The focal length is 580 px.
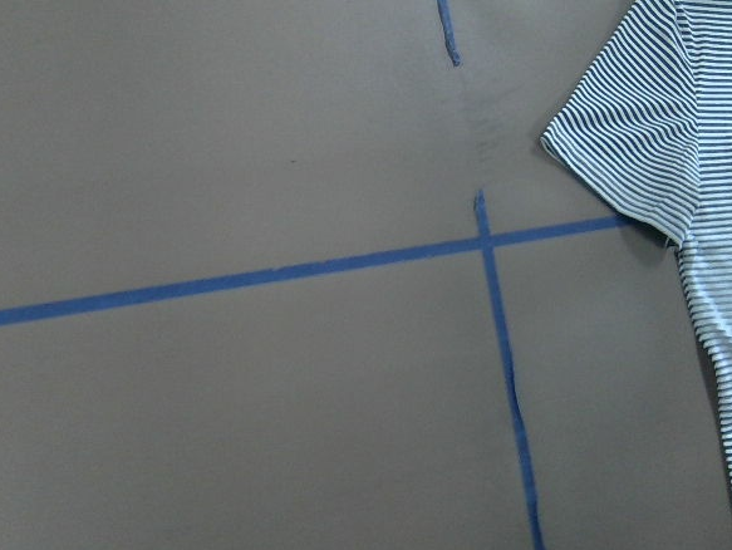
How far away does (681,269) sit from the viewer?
51.6cm

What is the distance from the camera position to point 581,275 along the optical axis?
0.488m

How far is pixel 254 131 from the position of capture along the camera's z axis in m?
0.424

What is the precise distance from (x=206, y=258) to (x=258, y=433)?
0.127 metres

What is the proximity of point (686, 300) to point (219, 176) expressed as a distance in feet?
1.337

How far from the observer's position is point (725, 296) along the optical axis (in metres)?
0.523

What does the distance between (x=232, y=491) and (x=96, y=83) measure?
29.4 cm

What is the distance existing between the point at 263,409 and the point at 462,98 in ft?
0.948

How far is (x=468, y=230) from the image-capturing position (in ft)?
1.520

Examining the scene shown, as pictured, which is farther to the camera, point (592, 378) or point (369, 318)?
point (592, 378)

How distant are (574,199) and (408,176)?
0.149 metres

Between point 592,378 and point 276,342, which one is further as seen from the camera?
point 592,378

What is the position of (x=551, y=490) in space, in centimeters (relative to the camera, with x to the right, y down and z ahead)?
(14.5, 16.8, 45.8)

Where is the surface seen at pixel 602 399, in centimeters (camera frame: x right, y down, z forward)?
(19.2, 10.2, 47.9)

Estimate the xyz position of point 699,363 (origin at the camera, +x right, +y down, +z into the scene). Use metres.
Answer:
(0.289, 0.077, 0.511)

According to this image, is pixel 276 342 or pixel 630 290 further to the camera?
pixel 630 290

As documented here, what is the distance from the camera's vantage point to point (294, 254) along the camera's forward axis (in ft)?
1.386

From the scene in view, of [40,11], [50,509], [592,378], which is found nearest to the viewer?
[50,509]

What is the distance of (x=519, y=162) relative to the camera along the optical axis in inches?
19.06

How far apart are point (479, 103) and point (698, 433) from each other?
33.6 centimetres

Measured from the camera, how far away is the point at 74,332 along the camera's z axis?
37.7cm

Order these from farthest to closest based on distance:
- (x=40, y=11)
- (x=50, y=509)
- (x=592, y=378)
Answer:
(x=592, y=378), (x=40, y=11), (x=50, y=509)

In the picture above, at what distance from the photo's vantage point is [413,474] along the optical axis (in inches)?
16.88
